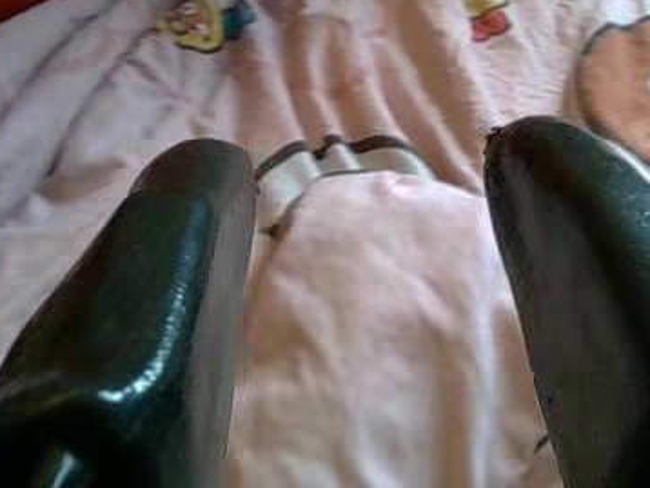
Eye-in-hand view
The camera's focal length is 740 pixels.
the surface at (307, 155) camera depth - 19.3 inches.
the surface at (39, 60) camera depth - 20.1 inches.
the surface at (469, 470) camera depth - 12.2 inches.
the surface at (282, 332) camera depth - 13.0 inches.
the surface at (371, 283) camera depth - 13.1 inches.
